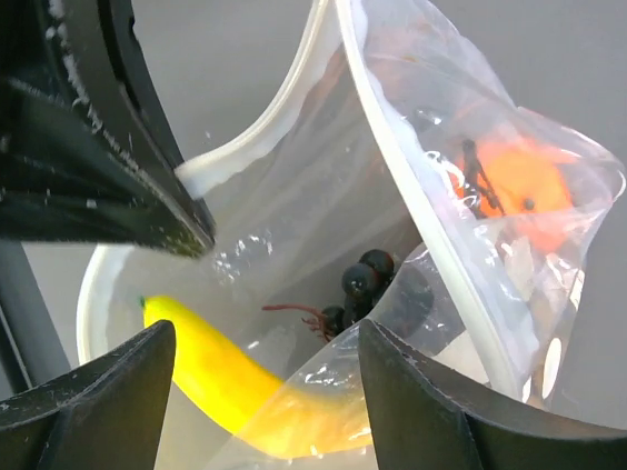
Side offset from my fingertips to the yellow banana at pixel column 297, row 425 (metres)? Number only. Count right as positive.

+0.013

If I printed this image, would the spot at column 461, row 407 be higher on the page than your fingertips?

no

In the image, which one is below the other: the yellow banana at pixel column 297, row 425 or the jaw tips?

the yellow banana at pixel column 297, row 425

